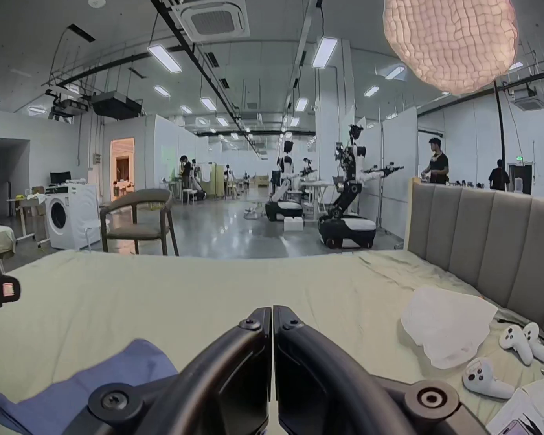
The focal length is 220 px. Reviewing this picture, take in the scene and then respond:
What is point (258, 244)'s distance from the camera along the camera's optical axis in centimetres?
291.2

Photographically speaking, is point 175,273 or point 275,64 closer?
point 175,273

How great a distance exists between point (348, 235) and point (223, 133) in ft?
21.447

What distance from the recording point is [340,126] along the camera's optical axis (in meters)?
5.698

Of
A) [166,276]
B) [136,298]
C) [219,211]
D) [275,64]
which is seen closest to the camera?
[136,298]

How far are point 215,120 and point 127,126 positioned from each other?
3257 millimetres

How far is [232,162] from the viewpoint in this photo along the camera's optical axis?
7.720m

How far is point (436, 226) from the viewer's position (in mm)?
795

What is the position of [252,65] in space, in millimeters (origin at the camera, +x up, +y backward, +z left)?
(4965, -6223, 663)

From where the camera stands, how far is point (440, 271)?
0.717 m

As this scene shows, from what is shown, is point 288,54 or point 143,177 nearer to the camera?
point 288,54

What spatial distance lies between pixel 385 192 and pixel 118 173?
820.5 cm

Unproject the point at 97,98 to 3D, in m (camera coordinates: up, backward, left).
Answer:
(3.483, -4.676, 5.210)

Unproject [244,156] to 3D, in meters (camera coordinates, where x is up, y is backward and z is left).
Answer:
(2.151, -7.677, 0.986)

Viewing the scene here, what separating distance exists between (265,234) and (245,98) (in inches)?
260.42

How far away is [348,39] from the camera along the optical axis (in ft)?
15.793

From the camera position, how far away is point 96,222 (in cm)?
181.1

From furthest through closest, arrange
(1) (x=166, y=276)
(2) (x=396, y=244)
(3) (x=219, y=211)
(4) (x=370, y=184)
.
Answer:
1. (3) (x=219, y=211)
2. (4) (x=370, y=184)
3. (2) (x=396, y=244)
4. (1) (x=166, y=276)

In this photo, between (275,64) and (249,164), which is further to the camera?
(249,164)

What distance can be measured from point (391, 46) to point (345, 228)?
1949mm

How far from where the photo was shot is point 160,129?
21.433 ft

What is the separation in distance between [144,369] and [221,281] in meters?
0.454

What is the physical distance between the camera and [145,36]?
409.1 centimetres
